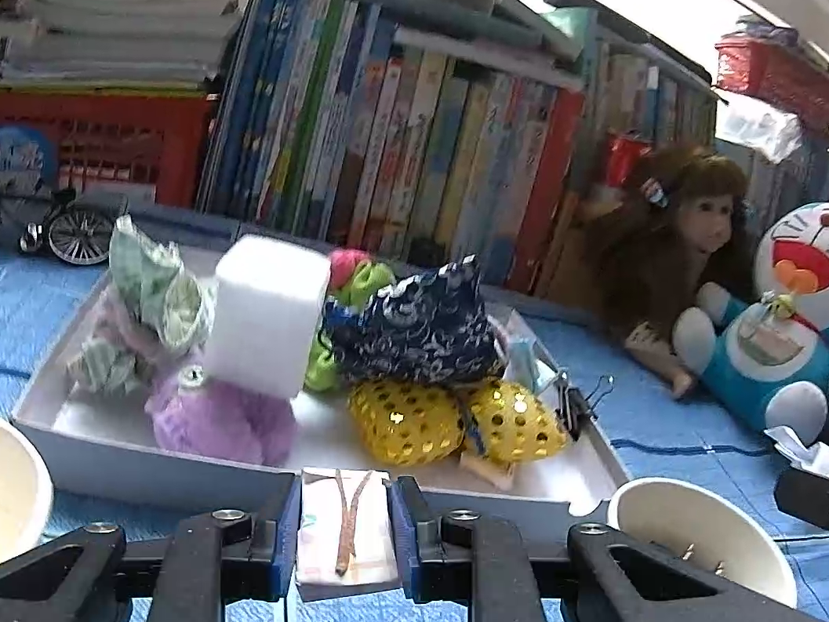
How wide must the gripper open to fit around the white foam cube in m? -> 0.047
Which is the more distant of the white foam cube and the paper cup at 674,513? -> white foam cube
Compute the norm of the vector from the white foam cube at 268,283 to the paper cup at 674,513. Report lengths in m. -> 0.191
